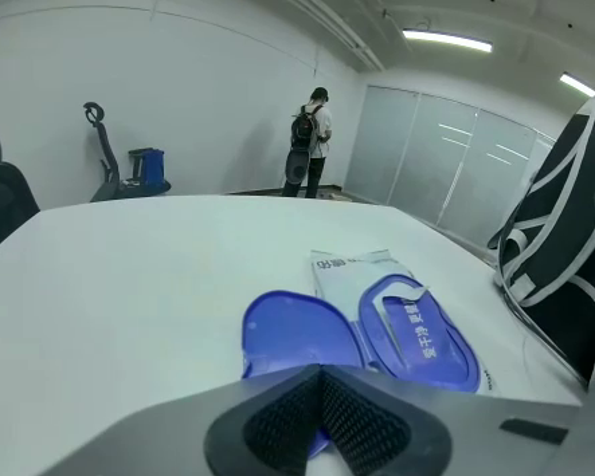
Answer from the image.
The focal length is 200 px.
Please report how much more distance separates the camera from the spot at (x=480, y=137) than from the spot at (x=460, y=296). Answer in centimeters. Answer in JSON. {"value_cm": 240.8}
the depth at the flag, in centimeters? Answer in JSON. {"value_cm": null}
how far away is the spot at (x=421, y=173) from the spot at (x=254, y=341)
Answer in centimeters. Answer in JSON. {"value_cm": 434.9}
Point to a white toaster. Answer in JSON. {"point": null}
Is distance camera to the lid smaller than 22 cm? Answer in JSON. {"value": true}
